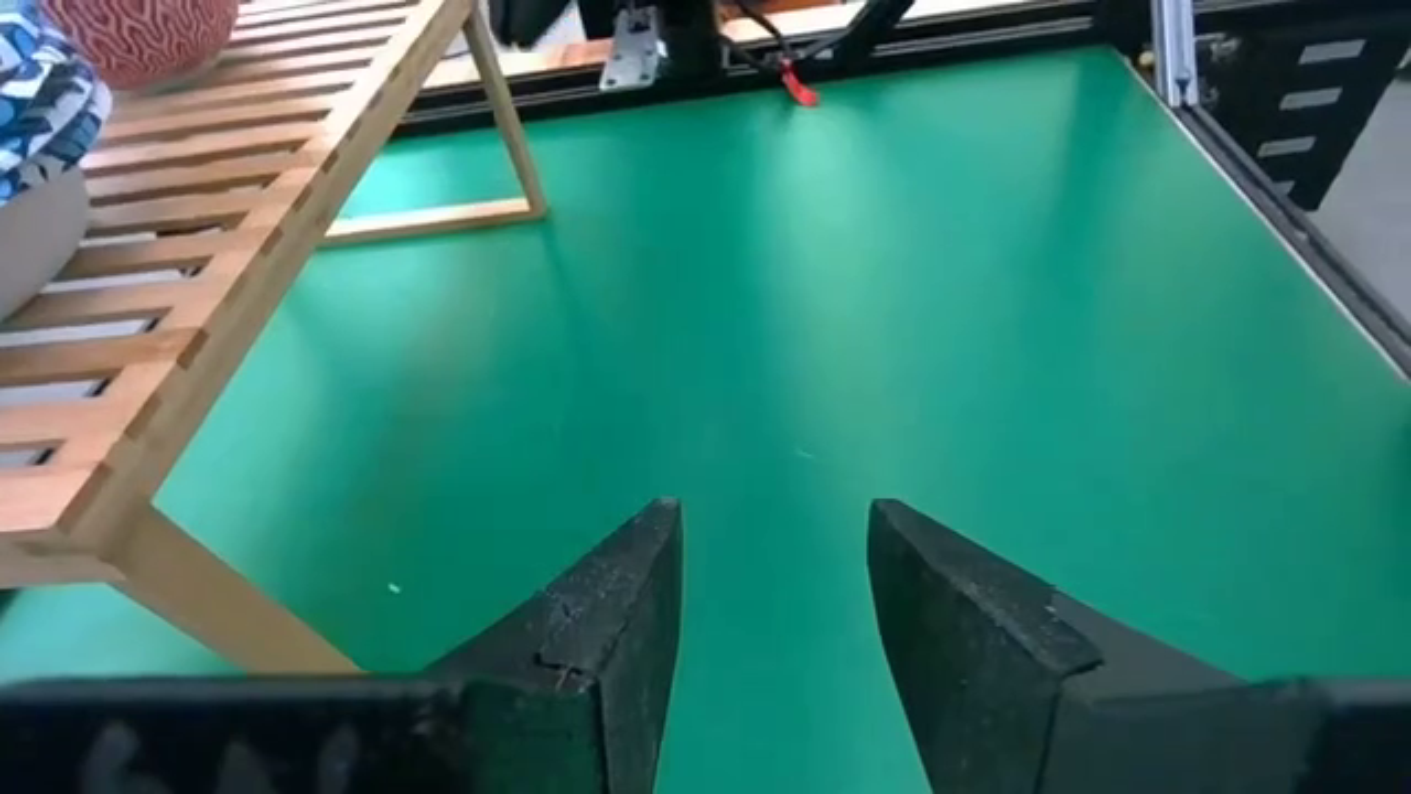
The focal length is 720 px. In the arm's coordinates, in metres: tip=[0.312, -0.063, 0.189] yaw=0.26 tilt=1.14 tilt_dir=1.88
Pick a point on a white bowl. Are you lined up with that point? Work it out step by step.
White bowl: at (47, 217)
Where the gripper would land if lowered vertically: below the image
Error right in the image ≈ -0.216 m
Error up in the image ≈ 0.129 m
Image right, in the arm's axes = (cos(yaw), sin(yaw)) = (cos(0.26), sin(0.26)) = (0.966, 0.257)
Image up, in the arm's axes = (-sin(yaw), cos(yaw)) = (-0.257, 0.966)
Move = error right × image right + error up × image up = -0.216 × (0.966, 0.257) + 0.129 × (-0.257, 0.966) = (-0.242, 0.069) m
New position = tip + move = (0.312, -0.063) + (-0.242, 0.069) = (0.070, 0.006) m
Distance to move = √((-0.242)² + 0.069²) = 0.252 m
Lined up (within 0.02 m)? 0.252 ≥ 0.02, so no
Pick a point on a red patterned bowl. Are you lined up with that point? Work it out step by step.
Red patterned bowl: at (148, 40)
Where the gripper would land if lowered vertically: below the image
Error right in the image ≈ -0.278 m
Error up in the image ≈ 0.291 m
Image right, in the arm's axes = (cos(yaw), sin(yaw)) = (cos(0.26), sin(0.26)) = (0.966, 0.257)
Image up, in the arm's axes = (-sin(yaw), cos(yaw)) = (-0.257, 0.966)
Move = error right × image right + error up × image up = -0.278 × (0.966, 0.257) + 0.291 × (-0.257, 0.966) = (-0.343, 0.210) m
New position = tip + move = (0.312, -0.063) + (-0.343, 0.210) = (-0.031, 0.147) m
Distance to move = √((-0.343)² + 0.210²) = 0.402 m
Lined up (within 0.02 m)? 0.402 ≥ 0.02, so no
